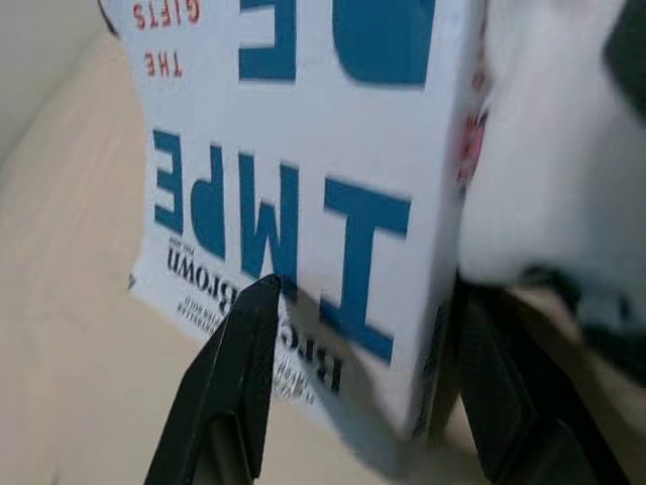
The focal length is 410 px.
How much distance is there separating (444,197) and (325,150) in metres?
0.030

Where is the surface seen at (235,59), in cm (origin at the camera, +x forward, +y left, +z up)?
(10.7, 2.3, 4.7)

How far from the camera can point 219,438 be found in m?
0.066

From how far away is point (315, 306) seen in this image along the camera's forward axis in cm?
10.5

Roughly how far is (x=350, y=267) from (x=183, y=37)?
0.285 ft

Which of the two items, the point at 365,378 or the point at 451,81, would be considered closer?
the point at 451,81

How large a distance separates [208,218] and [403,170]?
79mm

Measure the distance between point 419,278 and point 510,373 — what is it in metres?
0.023

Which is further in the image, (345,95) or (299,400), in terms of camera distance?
(299,400)

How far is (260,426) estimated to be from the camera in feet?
0.256

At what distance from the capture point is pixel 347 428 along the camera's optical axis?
10.4cm

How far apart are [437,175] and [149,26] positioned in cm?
11.4

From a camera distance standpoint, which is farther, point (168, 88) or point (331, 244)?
point (168, 88)

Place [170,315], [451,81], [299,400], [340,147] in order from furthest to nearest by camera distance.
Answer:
[170,315] → [299,400] → [340,147] → [451,81]

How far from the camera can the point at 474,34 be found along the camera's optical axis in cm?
6.7

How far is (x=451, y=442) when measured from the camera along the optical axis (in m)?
0.094

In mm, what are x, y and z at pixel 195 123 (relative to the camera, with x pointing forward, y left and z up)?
(130, 41, 37)

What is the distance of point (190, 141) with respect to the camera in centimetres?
13.5

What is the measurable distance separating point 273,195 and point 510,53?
6.4 centimetres

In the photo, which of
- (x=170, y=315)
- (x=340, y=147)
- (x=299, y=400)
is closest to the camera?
(x=340, y=147)

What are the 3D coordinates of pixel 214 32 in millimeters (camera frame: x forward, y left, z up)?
(110, 29, 56)

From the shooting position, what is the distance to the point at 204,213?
137mm

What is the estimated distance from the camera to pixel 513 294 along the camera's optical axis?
84mm
